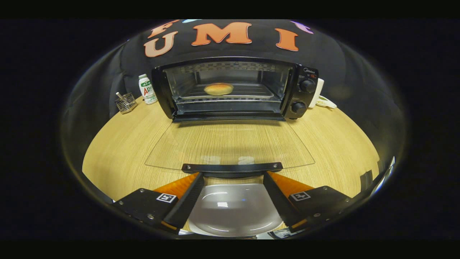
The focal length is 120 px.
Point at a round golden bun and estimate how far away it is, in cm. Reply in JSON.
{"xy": [218, 89], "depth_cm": 27.6}
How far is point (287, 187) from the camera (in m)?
0.10
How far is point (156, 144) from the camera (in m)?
0.27
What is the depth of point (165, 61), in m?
0.65
